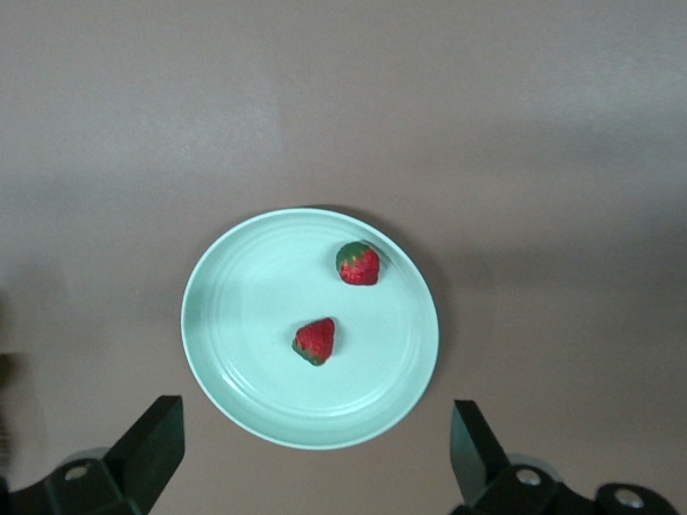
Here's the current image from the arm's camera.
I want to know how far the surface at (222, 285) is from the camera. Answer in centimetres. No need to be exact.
37 cm
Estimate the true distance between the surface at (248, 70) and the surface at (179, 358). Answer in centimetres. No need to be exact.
25 cm
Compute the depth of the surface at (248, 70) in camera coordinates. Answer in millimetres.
330 mm
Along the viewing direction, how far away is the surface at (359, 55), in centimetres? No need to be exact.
32 cm
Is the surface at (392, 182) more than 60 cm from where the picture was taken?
no
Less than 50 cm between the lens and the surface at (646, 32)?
yes
